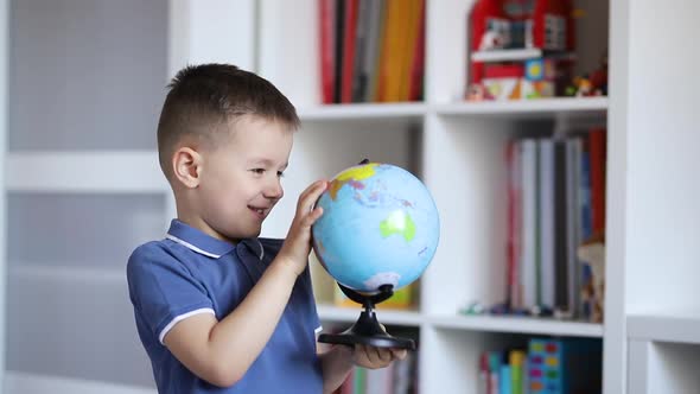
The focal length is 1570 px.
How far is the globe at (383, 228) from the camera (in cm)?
158.4
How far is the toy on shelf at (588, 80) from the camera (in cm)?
218.1
